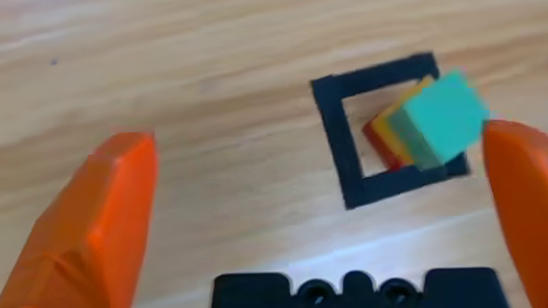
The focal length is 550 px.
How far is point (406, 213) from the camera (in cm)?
41.6
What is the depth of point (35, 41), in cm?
42.7
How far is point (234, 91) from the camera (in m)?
0.428
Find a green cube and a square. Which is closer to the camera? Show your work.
Green cube: pixel (442, 120), depth: about 32.7 cm
Square: pixel (361, 190), depth: about 41.8 cm
Compare the depths: 32.7 < 41.8
Answer: green cube
